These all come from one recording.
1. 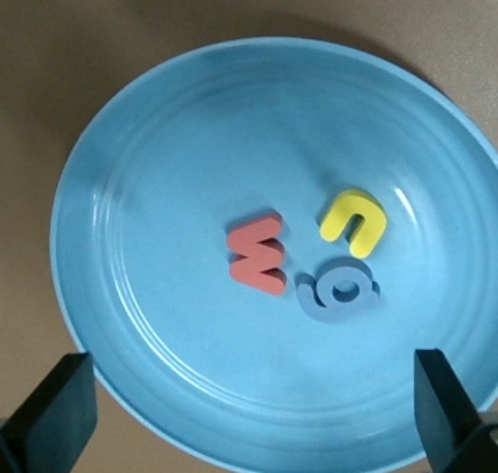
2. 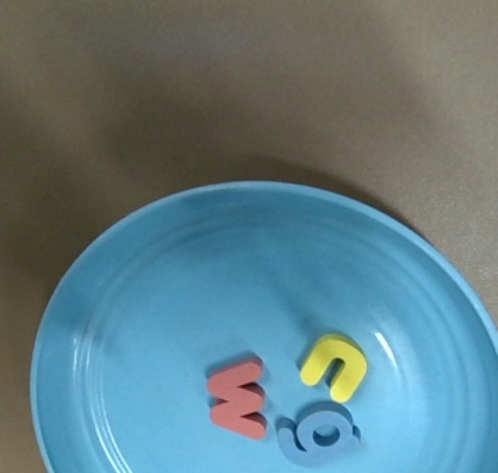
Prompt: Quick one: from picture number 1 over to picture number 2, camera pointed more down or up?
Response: up

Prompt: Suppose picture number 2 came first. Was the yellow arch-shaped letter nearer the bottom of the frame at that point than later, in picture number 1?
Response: yes

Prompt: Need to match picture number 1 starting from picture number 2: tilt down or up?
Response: down

